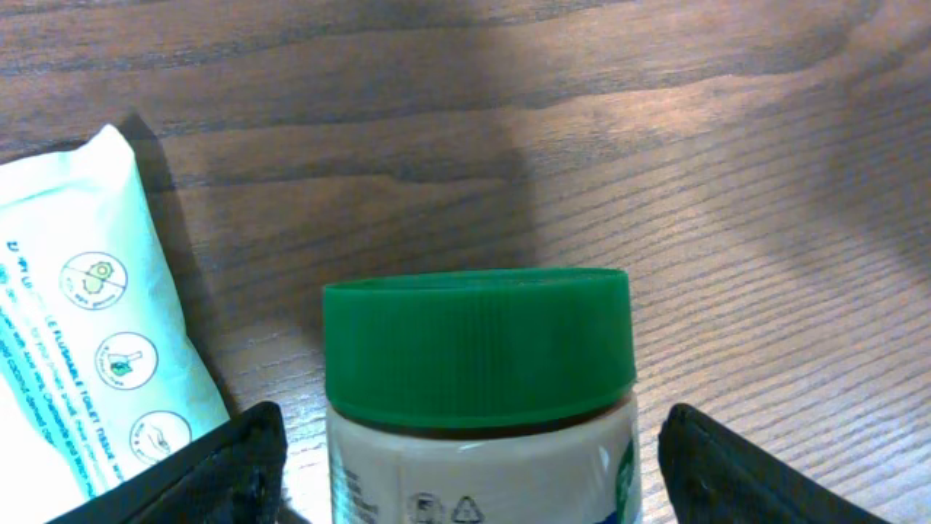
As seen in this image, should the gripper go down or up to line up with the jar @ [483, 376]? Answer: up
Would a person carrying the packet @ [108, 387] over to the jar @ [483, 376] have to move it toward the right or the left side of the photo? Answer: right
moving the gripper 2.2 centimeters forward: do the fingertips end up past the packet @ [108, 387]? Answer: yes
